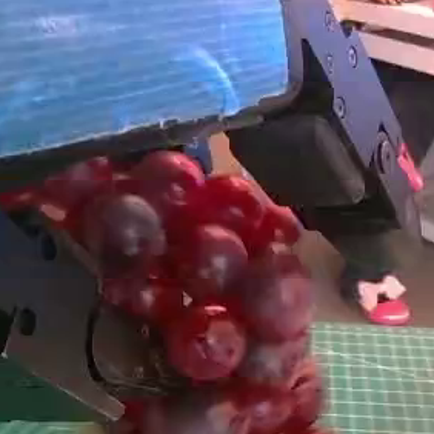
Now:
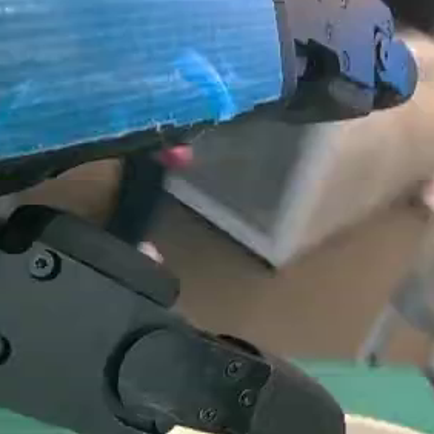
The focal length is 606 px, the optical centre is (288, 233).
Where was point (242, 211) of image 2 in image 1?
out of view
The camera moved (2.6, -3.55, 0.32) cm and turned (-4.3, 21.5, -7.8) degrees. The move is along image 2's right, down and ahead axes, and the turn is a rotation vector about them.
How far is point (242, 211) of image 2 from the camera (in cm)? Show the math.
Same point in image 1: out of view, so can't triangulate
Depth by eye ≈ 213.6 cm
